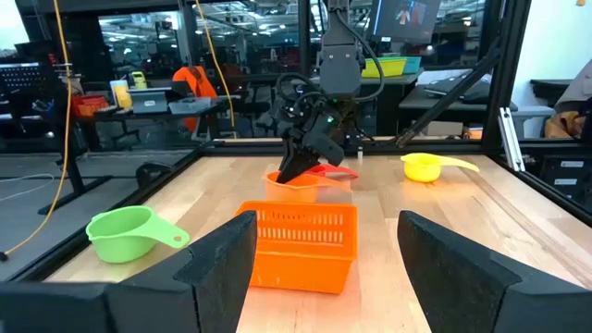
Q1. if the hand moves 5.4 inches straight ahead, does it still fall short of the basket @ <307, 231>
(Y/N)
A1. Y

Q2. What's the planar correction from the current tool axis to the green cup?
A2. 8.6 inches left / 5.8 inches down

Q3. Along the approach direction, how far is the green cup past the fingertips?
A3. 8.7 inches

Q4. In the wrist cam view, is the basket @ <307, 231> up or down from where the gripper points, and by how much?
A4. 6.4 inches down

